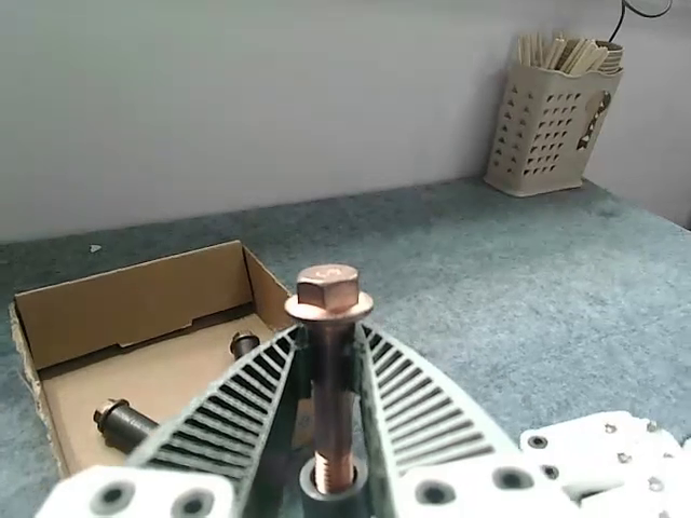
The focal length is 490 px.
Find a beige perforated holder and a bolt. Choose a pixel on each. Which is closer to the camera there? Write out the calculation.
Beige perforated holder: at (543, 127), depth ≈ 60.3 cm
Bolt: at (327, 371), depth ≈ 11.9 cm
Depths: 11.9 < 60.3
Answer: bolt
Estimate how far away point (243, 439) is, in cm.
8.9
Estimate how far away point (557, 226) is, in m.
0.591
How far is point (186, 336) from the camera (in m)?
0.357
